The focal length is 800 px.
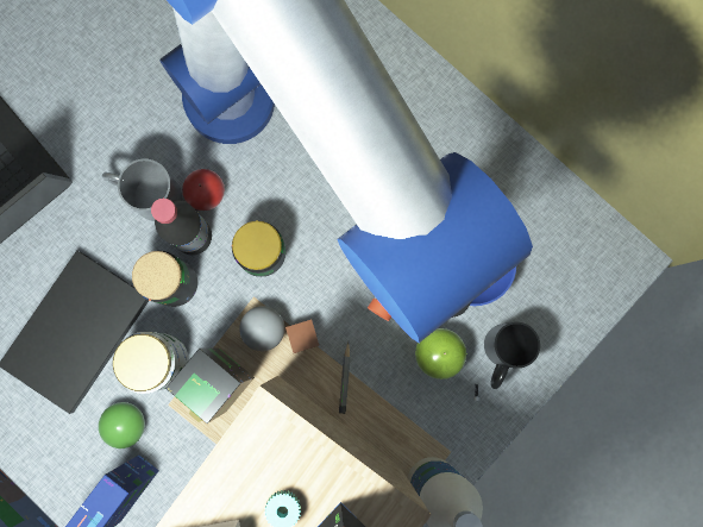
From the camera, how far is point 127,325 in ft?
3.91

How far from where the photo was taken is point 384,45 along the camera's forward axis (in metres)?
1.28

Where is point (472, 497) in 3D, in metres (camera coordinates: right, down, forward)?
(0.149, 0.287, 0.995)

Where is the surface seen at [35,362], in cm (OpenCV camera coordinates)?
(-47.1, 14.7, 118.2)

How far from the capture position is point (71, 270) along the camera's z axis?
1198mm

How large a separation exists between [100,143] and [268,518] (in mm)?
685

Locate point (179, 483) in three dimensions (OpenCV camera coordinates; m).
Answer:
(-0.257, 0.328, 1.193)

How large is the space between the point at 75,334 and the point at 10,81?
0.42m

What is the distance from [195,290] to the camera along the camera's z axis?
1.21 meters

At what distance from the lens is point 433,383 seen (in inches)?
48.10

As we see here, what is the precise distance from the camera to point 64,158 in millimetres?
1239

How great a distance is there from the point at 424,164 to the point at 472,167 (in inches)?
1.93

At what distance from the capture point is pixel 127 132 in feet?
4.09

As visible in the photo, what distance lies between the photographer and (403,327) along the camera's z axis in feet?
2.24

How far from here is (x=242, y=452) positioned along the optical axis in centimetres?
85.8
